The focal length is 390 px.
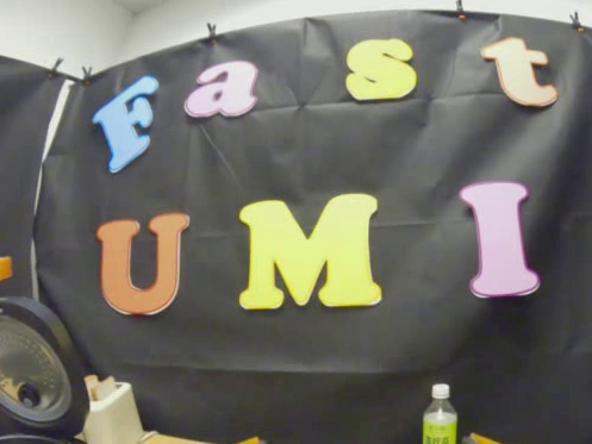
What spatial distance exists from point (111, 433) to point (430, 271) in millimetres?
810

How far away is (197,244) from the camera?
986 millimetres

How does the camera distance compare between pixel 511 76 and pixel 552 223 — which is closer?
pixel 552 223

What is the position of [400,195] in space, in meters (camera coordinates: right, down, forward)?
(0.247, -0.076, 0.898)

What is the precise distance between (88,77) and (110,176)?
1.879ft

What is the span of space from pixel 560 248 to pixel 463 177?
0.987 ft

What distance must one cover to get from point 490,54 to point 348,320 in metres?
0.927

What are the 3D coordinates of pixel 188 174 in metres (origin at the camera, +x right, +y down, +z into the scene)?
(-0.298, -0.158, 1.040)

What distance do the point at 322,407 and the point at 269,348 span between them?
20.7cm

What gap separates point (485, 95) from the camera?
0.883 meters

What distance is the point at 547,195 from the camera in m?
0.760

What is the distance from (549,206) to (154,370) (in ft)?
3.645

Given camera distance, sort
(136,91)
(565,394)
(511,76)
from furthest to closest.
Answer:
(136,91) → (511,76) → (565,394)

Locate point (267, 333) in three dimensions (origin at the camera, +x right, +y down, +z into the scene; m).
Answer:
(-0.074, 0.301, 0.888)

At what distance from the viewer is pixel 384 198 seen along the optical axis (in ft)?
2.983

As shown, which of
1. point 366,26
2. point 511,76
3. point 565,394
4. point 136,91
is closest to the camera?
point 565,394

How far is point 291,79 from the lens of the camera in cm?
103.7

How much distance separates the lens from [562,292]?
71.7 cm

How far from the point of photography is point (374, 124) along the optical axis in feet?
3.105

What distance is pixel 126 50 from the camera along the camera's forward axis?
4.256 feet

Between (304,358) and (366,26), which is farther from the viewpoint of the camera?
(366,26)

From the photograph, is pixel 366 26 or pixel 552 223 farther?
pixel 366 26

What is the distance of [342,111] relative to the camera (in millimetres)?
977
